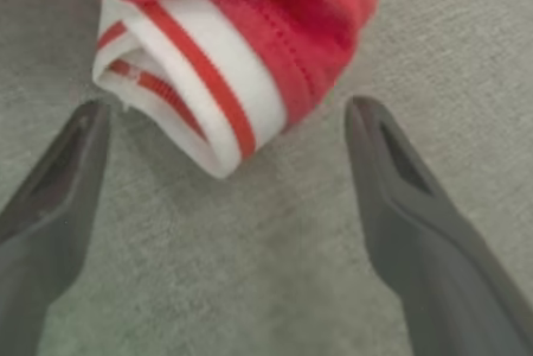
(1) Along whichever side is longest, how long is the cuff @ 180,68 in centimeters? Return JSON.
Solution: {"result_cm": 4.4}
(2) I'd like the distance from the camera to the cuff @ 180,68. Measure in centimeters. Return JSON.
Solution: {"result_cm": 10.2}
